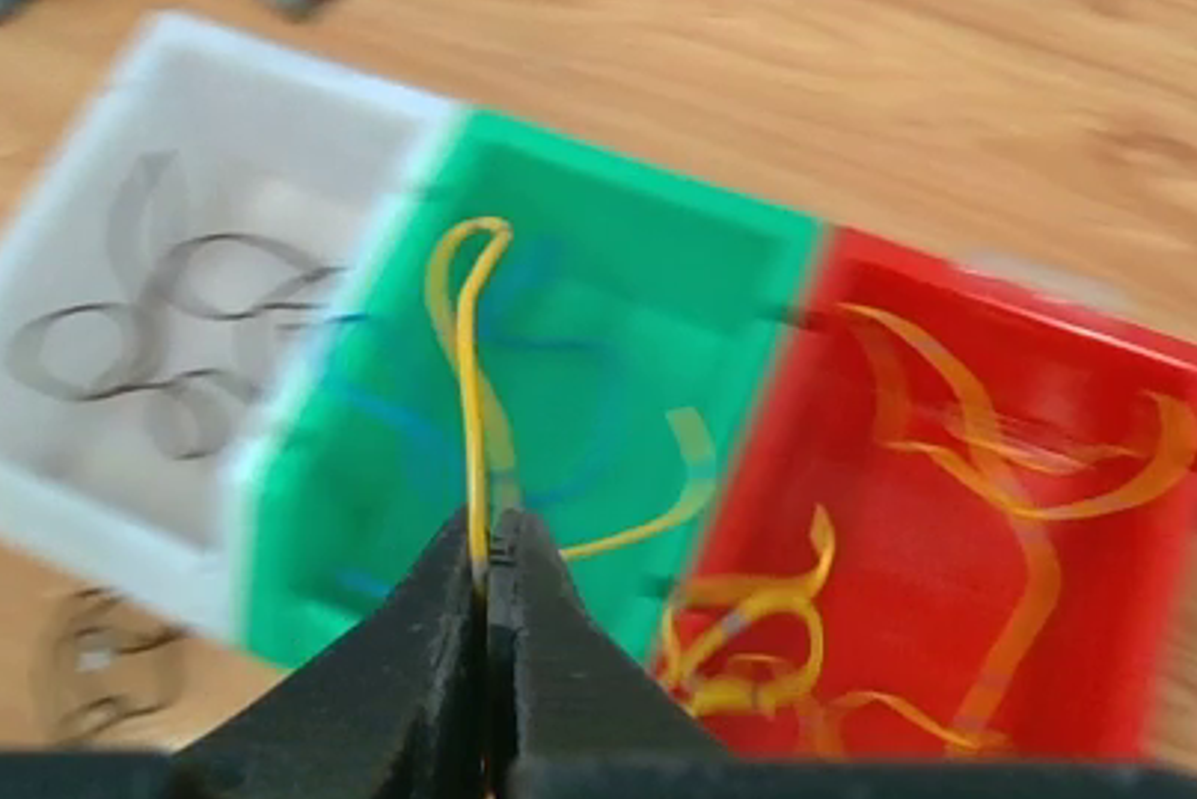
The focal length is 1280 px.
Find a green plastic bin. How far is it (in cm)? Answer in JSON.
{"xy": [651, 271], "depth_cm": 43.6}
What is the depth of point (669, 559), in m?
0.34
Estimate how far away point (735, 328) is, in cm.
44.4
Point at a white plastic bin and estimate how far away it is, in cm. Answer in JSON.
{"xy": [242, 138], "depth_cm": 47.7}
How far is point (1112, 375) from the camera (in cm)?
36.8
